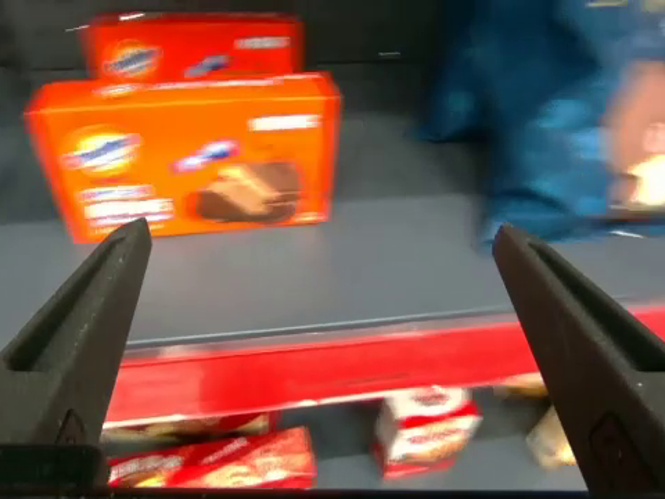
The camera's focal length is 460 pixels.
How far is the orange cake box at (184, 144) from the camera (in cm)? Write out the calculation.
Physical span ≈ 10.8 cm
Edge pixels: (182, 82), (187, 233)
Span in pixels = sqrt((187 - 182)^2 + (233 - 82)^2) = 151 px
Distance from the camera = focal length * physical span / span in pixels = 460 * 10.8 / 151 = 32.9 cm
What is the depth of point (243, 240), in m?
0.343
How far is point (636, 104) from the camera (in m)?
0.289
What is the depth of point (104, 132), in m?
0.277
